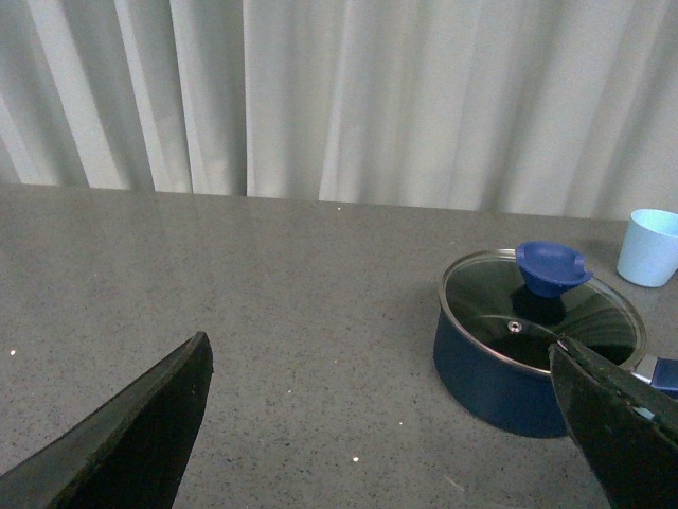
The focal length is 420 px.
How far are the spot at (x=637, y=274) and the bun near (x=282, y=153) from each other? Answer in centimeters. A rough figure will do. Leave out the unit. Bun not found
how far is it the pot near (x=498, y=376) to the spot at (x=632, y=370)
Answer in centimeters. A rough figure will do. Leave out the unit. 10
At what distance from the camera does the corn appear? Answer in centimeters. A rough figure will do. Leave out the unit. No corn in this image
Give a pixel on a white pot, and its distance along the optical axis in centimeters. No white pot in view
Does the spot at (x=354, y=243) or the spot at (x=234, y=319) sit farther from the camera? spot at (x=354, y=243)
